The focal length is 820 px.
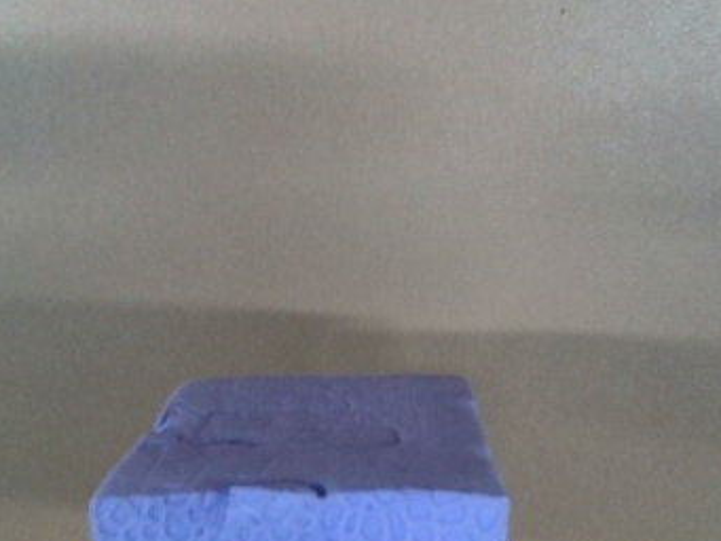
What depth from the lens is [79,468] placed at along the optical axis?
0.24m

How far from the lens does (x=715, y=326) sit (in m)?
0.22

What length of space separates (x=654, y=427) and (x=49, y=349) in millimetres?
171

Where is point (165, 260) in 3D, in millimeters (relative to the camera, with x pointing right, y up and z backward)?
(-53, 3, -224)

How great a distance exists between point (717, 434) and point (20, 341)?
0.20m

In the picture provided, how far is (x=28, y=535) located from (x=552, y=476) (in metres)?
0.16

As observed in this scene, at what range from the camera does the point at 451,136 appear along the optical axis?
21.0 centimetres

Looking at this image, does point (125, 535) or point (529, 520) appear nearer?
point (125, 535)

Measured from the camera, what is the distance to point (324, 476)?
120 mm

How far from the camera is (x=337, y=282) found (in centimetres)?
22.2

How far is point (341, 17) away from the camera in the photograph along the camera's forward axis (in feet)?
0.67

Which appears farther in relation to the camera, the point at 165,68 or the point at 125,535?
the point at 165,68

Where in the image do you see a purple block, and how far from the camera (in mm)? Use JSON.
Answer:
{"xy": [301, 514], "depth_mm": 115}

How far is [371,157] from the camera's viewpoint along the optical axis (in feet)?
0.70

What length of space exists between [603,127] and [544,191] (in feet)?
0.07

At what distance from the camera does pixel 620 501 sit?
233 millimetres

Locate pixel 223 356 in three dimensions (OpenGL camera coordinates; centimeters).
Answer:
(-3.8, -2.4, -23.0)

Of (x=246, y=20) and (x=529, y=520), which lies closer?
(x=246, y=20)
